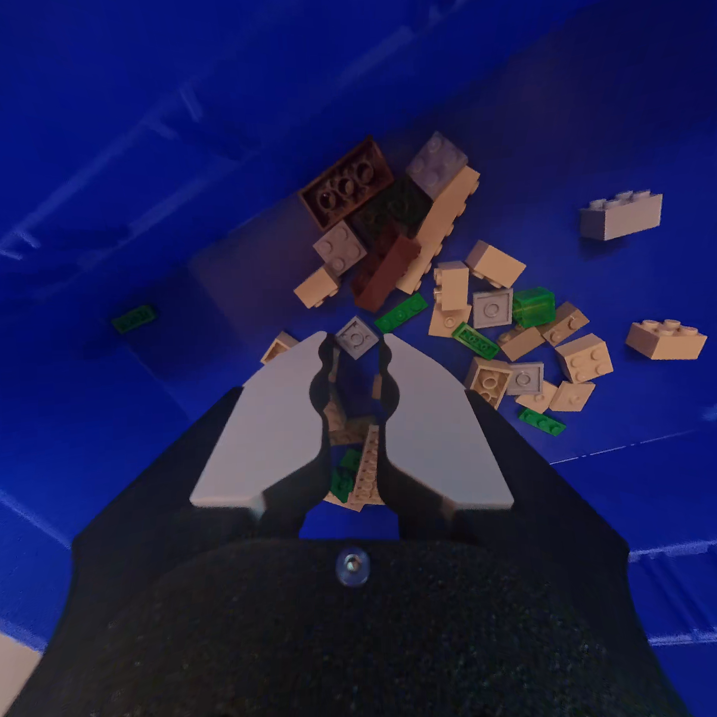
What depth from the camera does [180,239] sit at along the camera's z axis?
0.108 m

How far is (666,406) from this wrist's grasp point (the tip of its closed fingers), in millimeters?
155

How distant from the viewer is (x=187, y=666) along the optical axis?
39mm

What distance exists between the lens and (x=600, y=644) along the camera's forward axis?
42mm

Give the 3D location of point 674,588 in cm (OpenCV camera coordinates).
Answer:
(12.2, 8.9, 11.6)

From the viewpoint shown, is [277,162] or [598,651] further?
[277,162]

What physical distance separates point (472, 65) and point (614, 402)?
0.508 ft

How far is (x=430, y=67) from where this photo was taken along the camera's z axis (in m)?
0.077

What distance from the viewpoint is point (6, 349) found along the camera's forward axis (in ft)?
0.389

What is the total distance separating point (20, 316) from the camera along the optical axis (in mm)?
99

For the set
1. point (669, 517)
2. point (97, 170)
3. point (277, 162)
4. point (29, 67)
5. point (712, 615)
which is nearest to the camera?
point (29, 67)

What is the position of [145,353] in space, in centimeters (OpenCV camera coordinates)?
(-11.6, -0.3, 16.4)

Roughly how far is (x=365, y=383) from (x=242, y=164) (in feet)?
0.357

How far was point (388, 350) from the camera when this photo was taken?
0.113 m

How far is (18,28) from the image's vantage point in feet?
0.100

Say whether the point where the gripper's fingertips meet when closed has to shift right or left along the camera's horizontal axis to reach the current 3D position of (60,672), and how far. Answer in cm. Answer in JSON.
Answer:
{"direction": "left", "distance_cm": 3.9}

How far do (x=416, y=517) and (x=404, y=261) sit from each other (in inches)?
3.28

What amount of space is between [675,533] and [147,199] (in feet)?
0.728

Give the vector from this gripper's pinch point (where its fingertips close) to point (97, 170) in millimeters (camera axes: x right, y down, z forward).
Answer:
(-46, -25, -89)

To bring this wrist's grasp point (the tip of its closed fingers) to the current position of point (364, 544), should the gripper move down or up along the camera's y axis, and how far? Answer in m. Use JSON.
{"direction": "down", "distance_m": 0.041}

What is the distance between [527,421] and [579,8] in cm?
15.1

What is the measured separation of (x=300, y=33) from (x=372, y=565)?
8.6cm

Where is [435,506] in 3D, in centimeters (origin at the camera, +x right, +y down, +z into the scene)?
(1.6, 3.2, 6.4)

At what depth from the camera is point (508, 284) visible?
11.3 cm

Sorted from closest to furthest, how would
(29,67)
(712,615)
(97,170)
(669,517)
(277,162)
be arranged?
(29,67) → (97,170) → (277,162) → (712,615) → (669,517)

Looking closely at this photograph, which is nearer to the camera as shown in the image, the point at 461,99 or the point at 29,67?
the point at 29,67

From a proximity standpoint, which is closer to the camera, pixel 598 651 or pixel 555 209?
pixel 598 651
